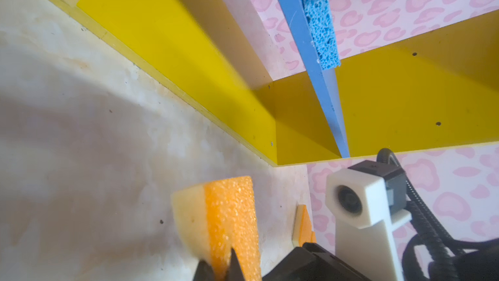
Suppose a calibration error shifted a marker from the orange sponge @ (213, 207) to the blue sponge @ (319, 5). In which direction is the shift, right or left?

right

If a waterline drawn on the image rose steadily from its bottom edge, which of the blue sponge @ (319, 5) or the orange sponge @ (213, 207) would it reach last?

the blue sponge

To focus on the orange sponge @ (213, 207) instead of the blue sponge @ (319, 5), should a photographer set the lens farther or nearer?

nearer

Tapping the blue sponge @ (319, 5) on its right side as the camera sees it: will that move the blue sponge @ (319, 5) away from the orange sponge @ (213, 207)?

no

